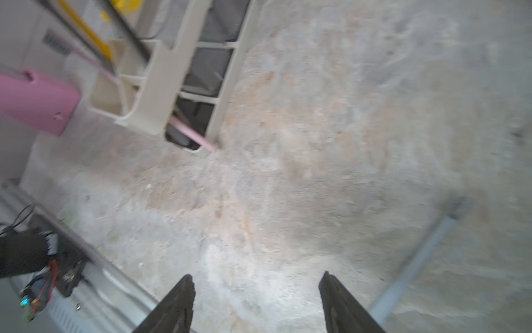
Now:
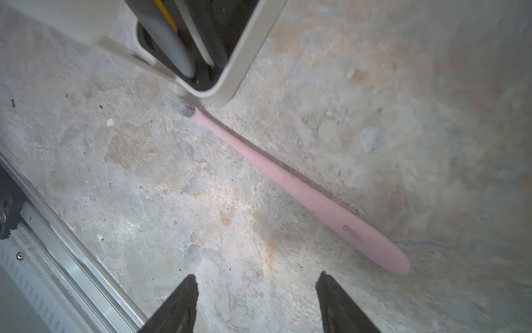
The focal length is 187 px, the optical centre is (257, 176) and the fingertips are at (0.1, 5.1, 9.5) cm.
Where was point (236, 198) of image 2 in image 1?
[222, 199]
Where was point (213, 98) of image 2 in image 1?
[201, 152]
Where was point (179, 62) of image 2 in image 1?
[184, 140]
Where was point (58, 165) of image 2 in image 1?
[114, 225]
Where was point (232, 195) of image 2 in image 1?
[219, 198]
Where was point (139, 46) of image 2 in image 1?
[164, 141]
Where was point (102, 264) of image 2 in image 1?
[141, 285]
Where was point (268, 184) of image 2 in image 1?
[236, 185]
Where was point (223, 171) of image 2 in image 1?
[213, 187]
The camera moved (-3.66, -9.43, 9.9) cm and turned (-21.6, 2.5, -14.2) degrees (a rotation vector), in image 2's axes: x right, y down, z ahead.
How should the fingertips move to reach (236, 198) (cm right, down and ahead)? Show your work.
Same point in image 1: (222, 199)
Lens distortion: small
With the camera's turn undone = (222, 199) rotated by (21.6, -2.5, 14.2) degrees = (216, 117)
Shift in y = 117 - 198 = -81 px
Pixels from centre = 117 - 176 = -59 px
Depth = (focal length · move down - pixels from centre · move ahead) / shift = (187 · (-9.43) - (-59) · 9.9) / (-81) = (-1763.41 - (-584.1)) / (-81) = -1179.31 / (-81) = 14.6 cm
Right of the camera = (x - centre x) · depth / focal length = (236 - 257) · 14.6 / 187 = -1.6 cm
Down from the camera = (y - centre y) · depth / focal length = (198 - 176) · 14.6 / 187 = 1.7 cm
Offset = (right, down, depth) - fingertips = (-1.6, 1.7, 14.6) - (0.1, 5.1, 9.5) = (-1.7, -3.4, 5.1) cm
Between the fingers? no
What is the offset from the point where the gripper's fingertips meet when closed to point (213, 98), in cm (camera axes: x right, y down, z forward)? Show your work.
Same point in image 1: (201, 152)
Lens distortion: small
With the camera's turn undone = (201, 152) rotated by (21.6, -2.5, 14.2) degrees = (201, 55)
Shift in y = 55 - 98 = -43 px
Pixels from centre = 55 - 176 = -121 px
Depth = (focal length · move down - pixels from centre · move ahead) / shift = (187 · (-9.43) - (-121) · 9.9) / (-43) = (-1763.41 - (-1197.9)) / (-43) = -565.51 / (-43) = 13.2 cm
Right of the camera ≈ -3.1 cm
Down from the camera ≈ -5.1 cm
Offset = (right, down, depth) - fingertips = (-3.1, -5.1, 13.2) - (0.1, 5.1, 9.5) = (-3.2, -10.2, 3.7) cm
Between the fingers? no
